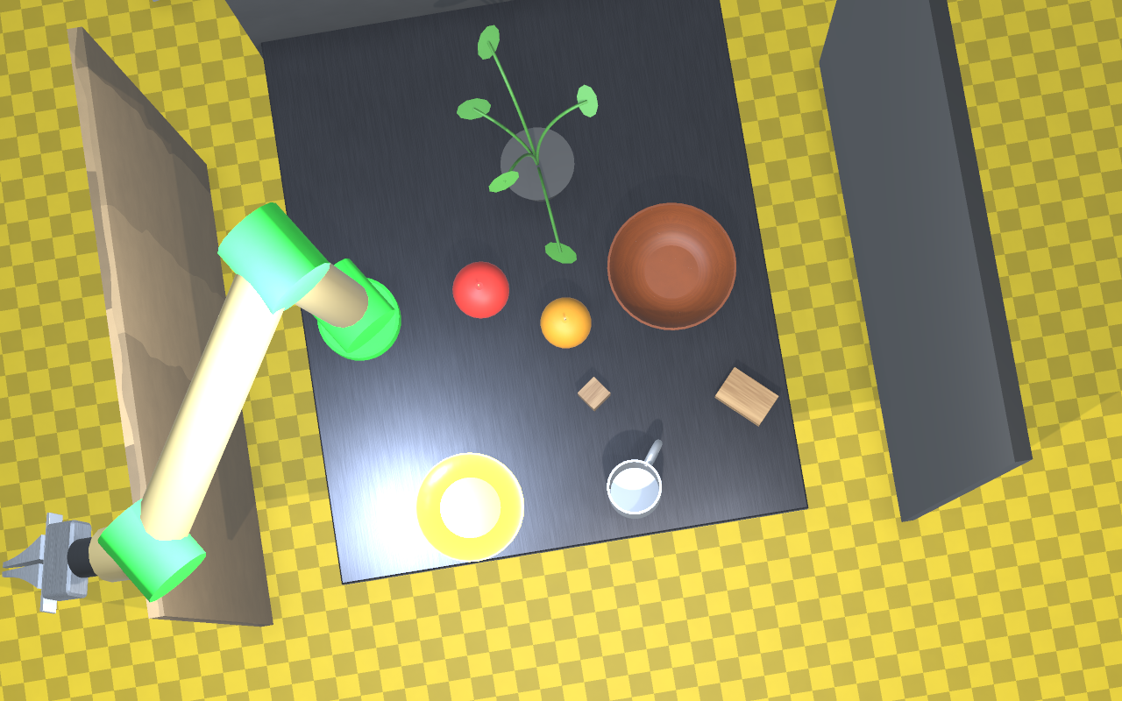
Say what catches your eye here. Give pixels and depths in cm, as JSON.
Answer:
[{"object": "block", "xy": [746, 396], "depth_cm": 315.7}, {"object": "bowl", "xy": [671, 266], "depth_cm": 320.1}]

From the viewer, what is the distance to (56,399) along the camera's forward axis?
3.967 metres

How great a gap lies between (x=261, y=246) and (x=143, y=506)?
33.3 centimetres

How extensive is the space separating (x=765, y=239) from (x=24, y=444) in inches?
49.28

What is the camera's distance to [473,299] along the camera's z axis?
314.3 cm

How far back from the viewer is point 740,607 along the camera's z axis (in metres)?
3.885

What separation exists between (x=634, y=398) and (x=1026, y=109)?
1.122 meters

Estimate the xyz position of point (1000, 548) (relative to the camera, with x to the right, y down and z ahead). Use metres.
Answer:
(0.701, 0.315, 3.881)

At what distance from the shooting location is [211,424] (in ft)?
8.602

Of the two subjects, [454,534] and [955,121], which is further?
[454,534]

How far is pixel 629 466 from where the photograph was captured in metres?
3.142

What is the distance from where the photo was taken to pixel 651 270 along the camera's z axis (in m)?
3.201

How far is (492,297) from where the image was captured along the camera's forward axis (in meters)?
3.145

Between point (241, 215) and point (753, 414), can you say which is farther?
point (241, 215)

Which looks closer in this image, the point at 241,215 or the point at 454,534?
the point at 454,534

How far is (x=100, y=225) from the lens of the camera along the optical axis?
3095 mm

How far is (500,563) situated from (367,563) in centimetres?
75.5

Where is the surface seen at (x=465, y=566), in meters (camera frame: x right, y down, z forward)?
(-0.154, 0.347, 3.909)
